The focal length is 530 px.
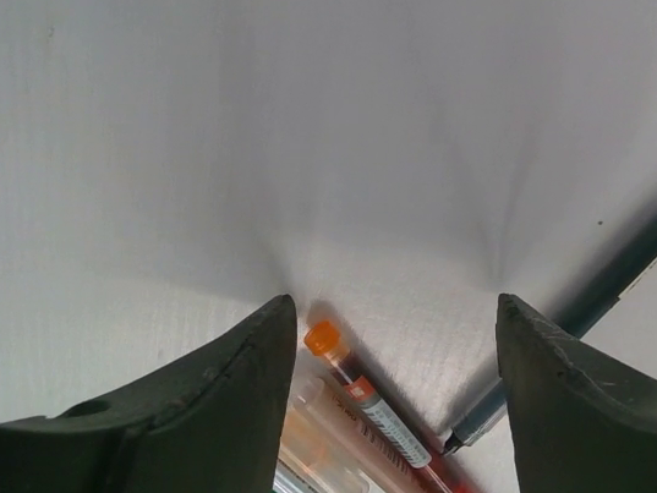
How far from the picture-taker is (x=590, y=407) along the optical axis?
7.0 cm

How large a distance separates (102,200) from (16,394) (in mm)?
69

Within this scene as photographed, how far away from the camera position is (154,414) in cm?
7.3

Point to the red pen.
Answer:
[387, 420]

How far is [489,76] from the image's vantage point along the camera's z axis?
0.128 meters

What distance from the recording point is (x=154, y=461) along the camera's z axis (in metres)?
0.066

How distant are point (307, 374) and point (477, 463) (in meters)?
0.069

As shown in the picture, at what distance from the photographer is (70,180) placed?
0.142 m

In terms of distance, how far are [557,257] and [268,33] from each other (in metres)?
0.099

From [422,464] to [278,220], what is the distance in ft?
0.302

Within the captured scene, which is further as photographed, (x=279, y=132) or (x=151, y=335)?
(x=151, y=335)

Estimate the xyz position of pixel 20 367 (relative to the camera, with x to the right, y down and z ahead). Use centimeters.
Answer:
(-8.8, 3.5, 16.4)

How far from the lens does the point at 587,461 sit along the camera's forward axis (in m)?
0.071

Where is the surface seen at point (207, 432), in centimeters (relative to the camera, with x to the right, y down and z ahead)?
(-1.8, 2.8, 8.3)

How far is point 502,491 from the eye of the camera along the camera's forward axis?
0.181 metres

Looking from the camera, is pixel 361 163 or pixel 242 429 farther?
pixel 361 163

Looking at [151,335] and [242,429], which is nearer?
[242,429]

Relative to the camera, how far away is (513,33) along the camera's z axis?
0.406 ft

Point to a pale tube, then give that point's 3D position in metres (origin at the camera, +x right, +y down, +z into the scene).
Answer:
(318,467), at (-0.002, 0.071, 0.170)

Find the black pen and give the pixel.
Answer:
[601, 290]
